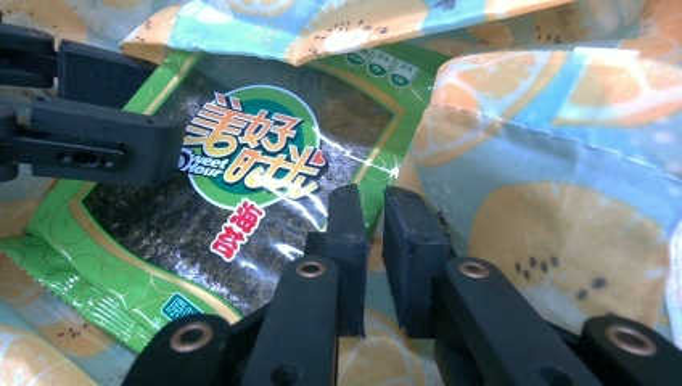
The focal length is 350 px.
[request] What distance is the green foil seaweed snack packet at [201, 217] from the camera at (inches)? Return JSON.
[reply] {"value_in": 4.7}
[request] How much is the distance from the point at [419, 221] to the green foil seaweed snack packet at [201, 217] (inches)? Return JSON.
[reply] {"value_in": 3.1}
[request] Where along the depth axis is the point at [139, 238], counting from the camera (inches)? Return JSON.
[reply] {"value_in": 4.7}
[request] Less than 7.5 in between the lens and the point at [121, 277]? Return JSON.
[reply] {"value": true}
[request] Give me the range from the camera to the point at [414, 248]. (in inches) Return JSON.
[reply] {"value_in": 2.7}
[request] How far back from the lens is the point at [351, 42] (inches)? Return JSON.
[reply] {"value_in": 4.2}
[request] How far is the point at [571, 71] from me, looking through this camera (inches)? Return JSON.
[reply] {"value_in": 2.4}
